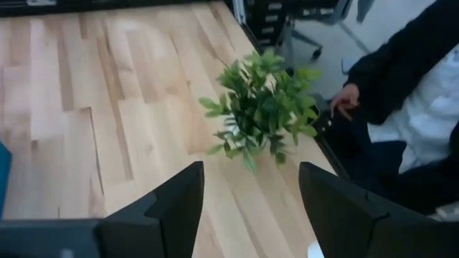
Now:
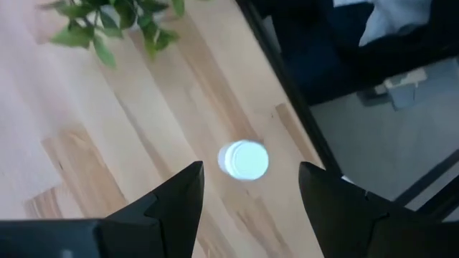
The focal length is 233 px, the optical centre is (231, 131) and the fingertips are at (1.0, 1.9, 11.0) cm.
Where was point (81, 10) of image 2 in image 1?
[240, 136]
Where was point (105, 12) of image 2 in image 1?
[249, 139]
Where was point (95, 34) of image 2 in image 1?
[245, 151]
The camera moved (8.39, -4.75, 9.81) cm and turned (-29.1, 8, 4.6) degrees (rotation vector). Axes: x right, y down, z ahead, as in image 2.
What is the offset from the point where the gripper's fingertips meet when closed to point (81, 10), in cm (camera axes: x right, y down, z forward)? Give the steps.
In image 1: (240, 136)
Lens distortion: small
With the camera's turn undone = (240, 136) rotated by (29.1, -8, -4.6) degrees = (201, 8)
Parallax in x = 201 - 81 = 120 px
Pixels from centre = 201 - 231 = -30 px
Depth = (focal length · move right - pixels from centre · move ahead) / parallax = (233 · 8.39 - (-30) · 9.81) / 120 = (1954.87 - (-294.3)) / 120 = 2249.17 / 120 = 18.7 cm
Right of the camera ≈ -12.2 cm
Down from the camera ≈ -9.9 cm
From the fingertips = (right, down, depth) - fingertips = (-12.2, -9.9, 18.7) - (1.0, 1.9, 11.0) = (-13.2, -11.8, 7.7) cm
Between the fingers? no
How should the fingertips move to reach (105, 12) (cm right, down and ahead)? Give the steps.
In image 1: (249, 139)
Lens distortion: small
With the camera's turn undone = (249, 139) rotated by (29.1, -8, -4.6) degrees = (211, 11)
Parallax in x = 211 - 105 = 106 px
Pixels from centre = 211 - 231 = -20 px
Depth = (focal length · move right - pixels from centre · move ahead) / parallax = (233 · 8.39 - (-20) · 9.81) / 106 = (1954.87 - (-196.2)) / 106 = 2151.07 / 106 = 20.3 cm
Right of the camera ≈ -11.2 cm
Down from the camera ≈ -10.5 cm
From the fingertips = (right, down, depth) - fingertips = (-11.2, -10.5, 20.3) - (1.0, 1.9, 11.0) = (-12.2, -12.4, 9.3) cm
Between the fingers? no
